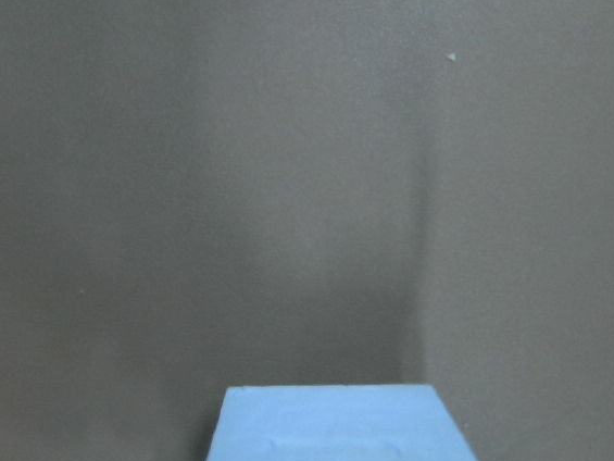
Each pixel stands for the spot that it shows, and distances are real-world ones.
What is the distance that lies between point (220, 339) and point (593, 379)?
0.463ft

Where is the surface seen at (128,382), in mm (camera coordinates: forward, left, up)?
(176, 62, -53)

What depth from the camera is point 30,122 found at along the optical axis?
173mm

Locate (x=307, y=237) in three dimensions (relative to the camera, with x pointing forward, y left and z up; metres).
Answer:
(0.182, 0.000, -0.003)

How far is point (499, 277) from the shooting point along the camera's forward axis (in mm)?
189

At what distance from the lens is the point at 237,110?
0.590 ft

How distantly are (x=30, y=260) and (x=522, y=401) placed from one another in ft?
0.606

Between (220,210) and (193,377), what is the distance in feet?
0.196

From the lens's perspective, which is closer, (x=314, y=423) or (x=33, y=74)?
(x=314, y=423)

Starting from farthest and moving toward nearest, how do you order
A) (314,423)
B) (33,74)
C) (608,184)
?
(608,184) > (33,74) > (314,423)

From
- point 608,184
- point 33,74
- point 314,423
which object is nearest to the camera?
point 314,423

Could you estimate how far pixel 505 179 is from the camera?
189mm

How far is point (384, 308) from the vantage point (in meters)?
0.184

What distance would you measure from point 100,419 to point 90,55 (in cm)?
12.7

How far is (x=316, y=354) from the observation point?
182 mm

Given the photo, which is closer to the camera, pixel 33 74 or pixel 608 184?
pixel 33 74

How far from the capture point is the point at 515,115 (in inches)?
7.48

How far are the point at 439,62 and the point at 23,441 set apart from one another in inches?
7.94

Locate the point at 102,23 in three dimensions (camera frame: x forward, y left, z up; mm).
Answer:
(175, 72, 73)

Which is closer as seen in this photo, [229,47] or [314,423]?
[314,423]

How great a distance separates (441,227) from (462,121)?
1.59 inches

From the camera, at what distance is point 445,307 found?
0.187 m

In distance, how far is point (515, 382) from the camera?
0.189 meters
